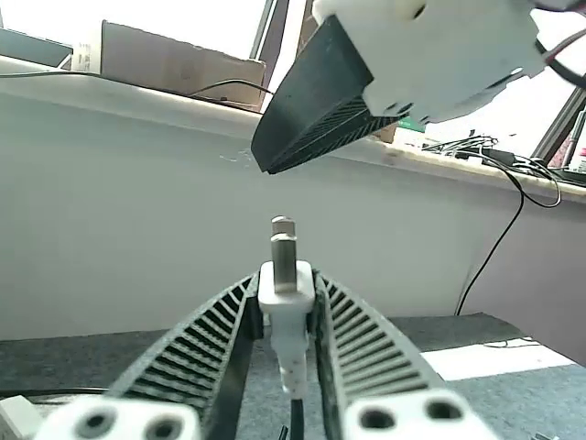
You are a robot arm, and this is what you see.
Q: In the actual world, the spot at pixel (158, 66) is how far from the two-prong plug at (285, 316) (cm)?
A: 36.3 cm
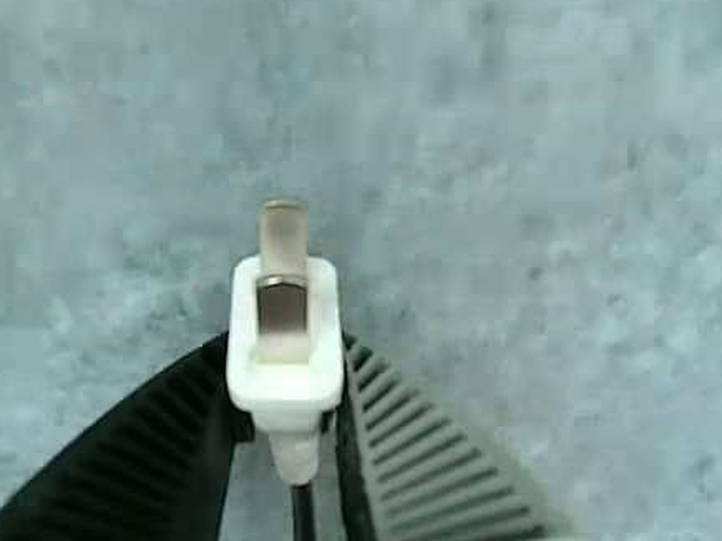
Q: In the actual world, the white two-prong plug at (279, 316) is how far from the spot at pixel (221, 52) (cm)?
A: 3.7 cm
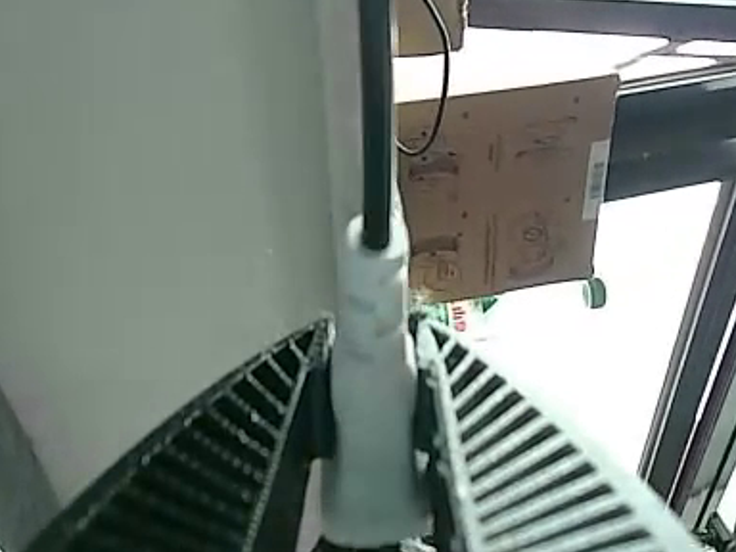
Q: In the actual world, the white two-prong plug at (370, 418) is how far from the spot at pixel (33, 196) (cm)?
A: 43.3 cm
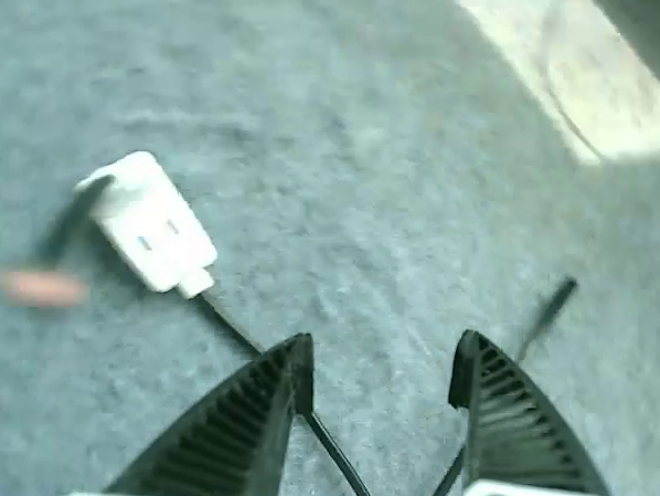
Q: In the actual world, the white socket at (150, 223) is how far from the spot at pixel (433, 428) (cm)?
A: 14.7 cm
